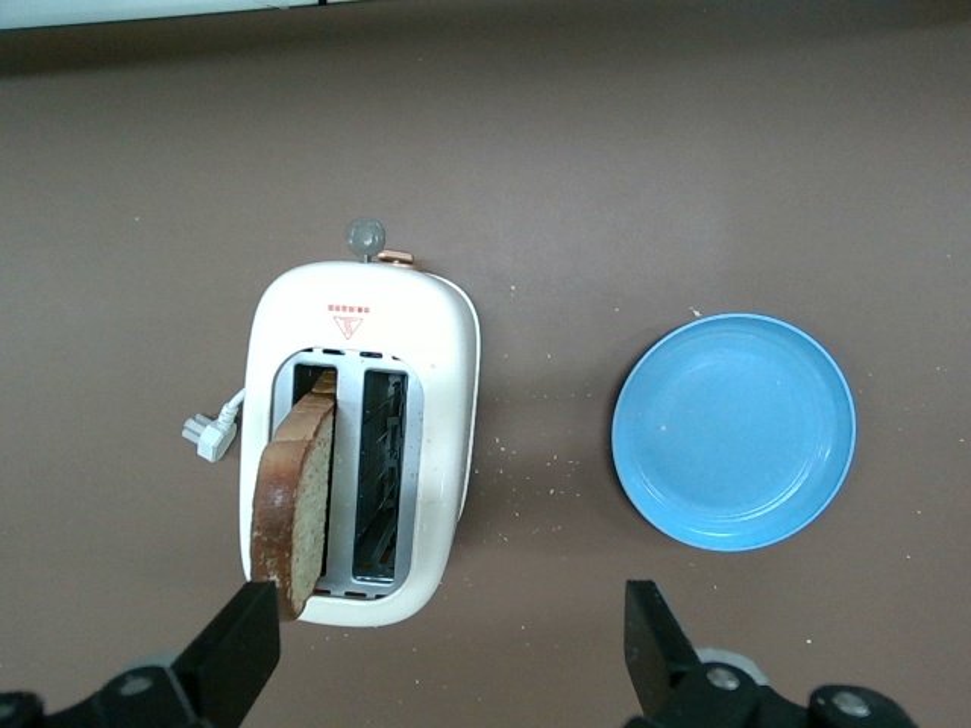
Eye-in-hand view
What is the direct line distance between the bread slice @ (289,531) and the blue plate @ (736,417)?
Answer: Approximately 37.4 cm.
How about the blue plate, does it exceed 30 cm across?
Answer: Nope.
Which of the bread slice and the blue plate is the camera farther from?
Answer: The blue plate.
